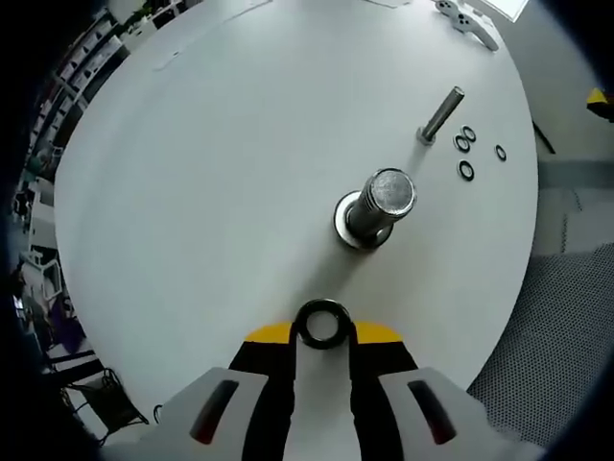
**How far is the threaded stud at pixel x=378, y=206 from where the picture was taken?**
66 millimetres

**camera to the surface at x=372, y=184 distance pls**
67 millimetres

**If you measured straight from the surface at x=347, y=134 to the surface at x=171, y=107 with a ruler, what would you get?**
209 millimetres

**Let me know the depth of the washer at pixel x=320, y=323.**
125 millimetres

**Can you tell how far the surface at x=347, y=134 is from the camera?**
141 millimetres

